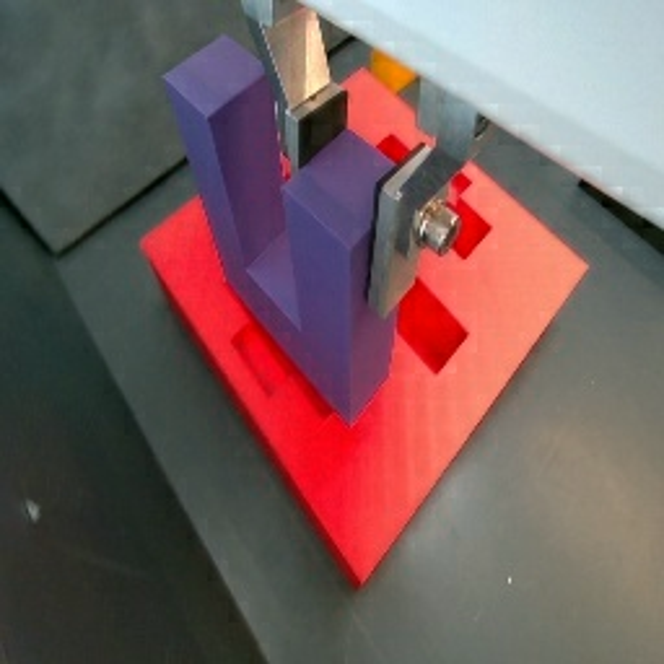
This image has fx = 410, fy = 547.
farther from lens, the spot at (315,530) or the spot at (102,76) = spot at (102,76)
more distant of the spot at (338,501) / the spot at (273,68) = spot at (338,501)
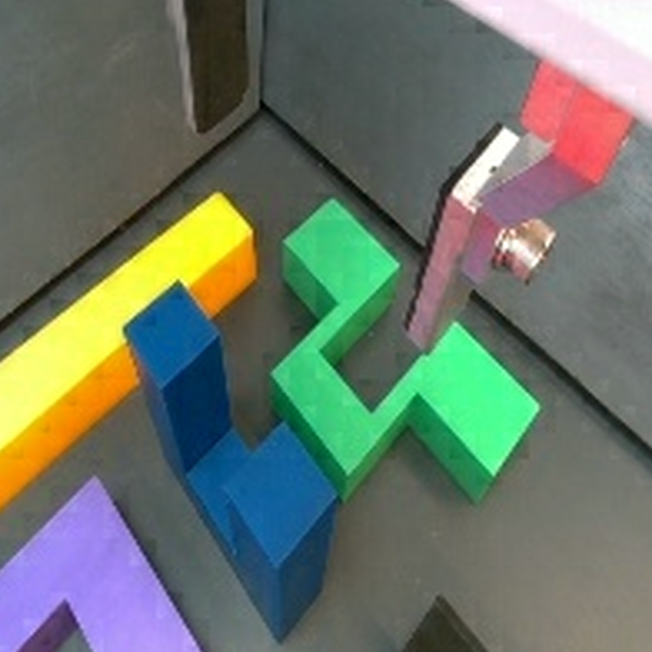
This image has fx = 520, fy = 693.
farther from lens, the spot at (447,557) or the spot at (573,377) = spot at (573,377)
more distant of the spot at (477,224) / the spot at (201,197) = spot at (201,197)
